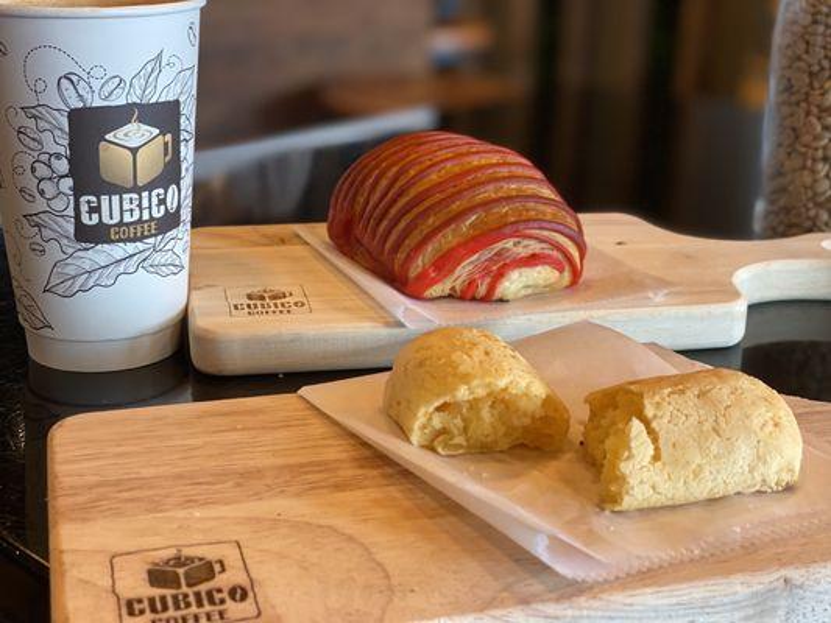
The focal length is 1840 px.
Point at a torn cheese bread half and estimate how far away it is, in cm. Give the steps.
Pixel: (689, 439)
Opposite edges: (585, 444), (799, 433)
Span in the image = sqrt((799 - 585)^2 + (444 - 433)^2) = 214 px
Physical span: about 7.5 cm
Depth = focal length * physical span / span in the image = 1840 * 7.5 / 214 = 64.5 cm
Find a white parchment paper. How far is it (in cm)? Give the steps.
Pixel: (457, 312)
Opposite edges: (295, 231), (672, 290)
Span in the image = sqrt((672 - 295)^2 + (290 - 231)^2) = 382 px
Physical span: about 16.9 cm
Depth = focal length * physical span / span in the image = 1840 * 16.9 / 382 = 81.4 cm
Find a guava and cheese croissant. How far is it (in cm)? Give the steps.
Pixel: (456, 221)
Opposite edges: (334, 193), (583, 249)
Span in the image = sqrt((583 - 334)^2 + (249 - 193)^2) = 255 px
Physical span: about 11.3 cm
Depth = focal length * physical span / span in the image = 1840 * 11.3 / 255 = 81.5 cm
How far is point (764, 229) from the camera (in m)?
0.961
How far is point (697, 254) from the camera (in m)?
0.878
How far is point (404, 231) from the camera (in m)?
0.814
